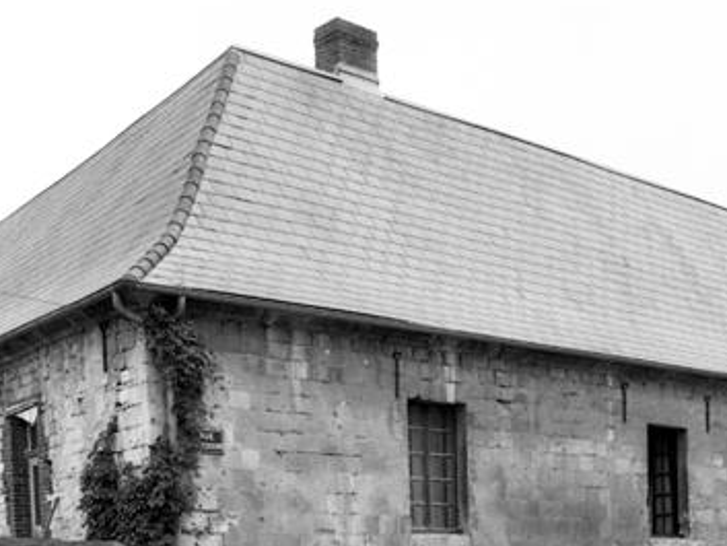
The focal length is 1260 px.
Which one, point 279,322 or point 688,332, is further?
point 688,332

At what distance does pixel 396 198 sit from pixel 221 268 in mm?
3714

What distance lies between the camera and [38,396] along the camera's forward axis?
15.1 m

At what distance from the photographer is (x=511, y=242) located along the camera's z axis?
1744 centimetres

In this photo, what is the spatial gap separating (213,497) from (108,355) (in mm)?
1931

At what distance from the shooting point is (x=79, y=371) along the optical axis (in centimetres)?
1421

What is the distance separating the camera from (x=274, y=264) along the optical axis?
1394cm

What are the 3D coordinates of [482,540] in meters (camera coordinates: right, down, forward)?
(1.43, 3.23, 15.04)

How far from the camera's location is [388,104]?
58.6 ft

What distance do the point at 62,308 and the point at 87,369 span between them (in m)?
0.75

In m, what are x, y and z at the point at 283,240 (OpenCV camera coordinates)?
(-0.88, -0.37, 14.38)

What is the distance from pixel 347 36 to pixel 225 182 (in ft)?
14.0

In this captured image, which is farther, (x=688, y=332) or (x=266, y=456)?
(x=688, y=332)

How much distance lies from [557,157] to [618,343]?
13.4ft

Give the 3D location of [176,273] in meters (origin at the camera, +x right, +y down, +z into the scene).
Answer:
(-1.85, 0.01, 12.94)

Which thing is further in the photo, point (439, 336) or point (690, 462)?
point (690, 462)

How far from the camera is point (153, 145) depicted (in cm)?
1699

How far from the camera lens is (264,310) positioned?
43.8 feet

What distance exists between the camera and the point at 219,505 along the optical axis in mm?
12857

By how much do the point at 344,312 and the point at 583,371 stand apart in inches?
164

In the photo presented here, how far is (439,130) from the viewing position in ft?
59.9
